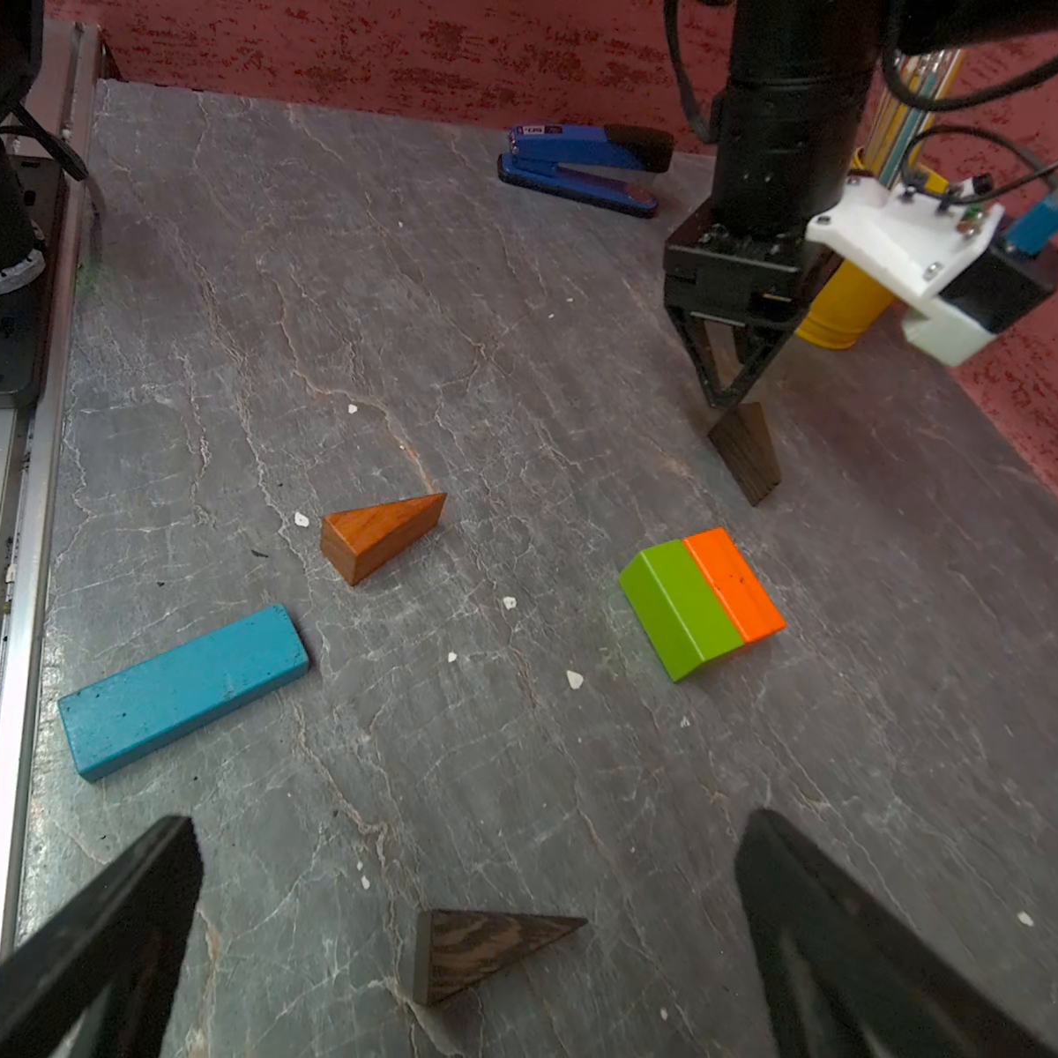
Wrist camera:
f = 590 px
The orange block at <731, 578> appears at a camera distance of 0.317 metres.
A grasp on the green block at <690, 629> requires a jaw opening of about 0.039 metres.
